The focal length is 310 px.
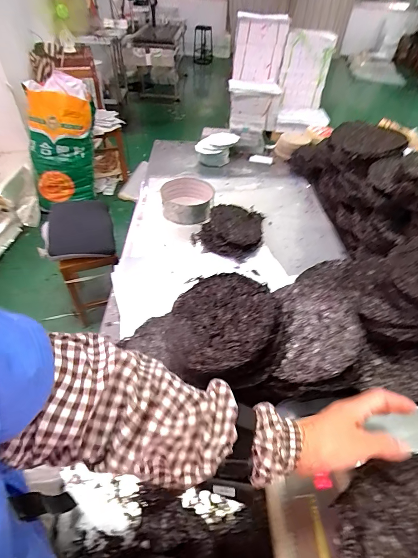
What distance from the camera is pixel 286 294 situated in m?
0.621

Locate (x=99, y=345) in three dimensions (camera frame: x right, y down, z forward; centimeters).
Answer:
(-11.2, 6.7, 32.1)

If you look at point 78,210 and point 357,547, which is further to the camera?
point 78,210

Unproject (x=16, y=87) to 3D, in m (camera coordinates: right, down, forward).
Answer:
(-1.116, -1.111, 1.822)

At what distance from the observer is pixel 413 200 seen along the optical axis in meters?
0.717

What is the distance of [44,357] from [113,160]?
7.981 ft

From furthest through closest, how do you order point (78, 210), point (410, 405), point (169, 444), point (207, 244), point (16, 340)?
1. point (78, 210)
2. point (207, 244)
3. point (410, 405)
4. point (169, 444)
5. point (16, 340)

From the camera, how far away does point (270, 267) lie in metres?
1.027

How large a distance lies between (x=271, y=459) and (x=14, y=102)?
2.357 meters

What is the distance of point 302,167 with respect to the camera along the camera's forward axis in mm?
1442

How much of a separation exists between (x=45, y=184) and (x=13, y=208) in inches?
9.47

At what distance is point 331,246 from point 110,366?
39.34 inches

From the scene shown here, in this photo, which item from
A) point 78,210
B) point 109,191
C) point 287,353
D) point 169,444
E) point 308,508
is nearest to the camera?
point 169,444

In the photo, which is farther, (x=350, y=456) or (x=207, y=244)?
(x=207, y=244)

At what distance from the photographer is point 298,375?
533 millimetres

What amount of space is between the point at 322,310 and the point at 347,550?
354 millimetres

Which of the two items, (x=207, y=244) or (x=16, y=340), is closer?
(x=16, y=340)

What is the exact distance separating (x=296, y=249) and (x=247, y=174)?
56.0 centimetres

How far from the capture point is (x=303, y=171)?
1.430 m

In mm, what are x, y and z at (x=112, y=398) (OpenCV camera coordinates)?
(-87, 108, 284)

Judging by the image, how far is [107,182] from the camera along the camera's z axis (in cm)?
241.2

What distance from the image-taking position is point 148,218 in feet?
3.895

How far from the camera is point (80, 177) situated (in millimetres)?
2030
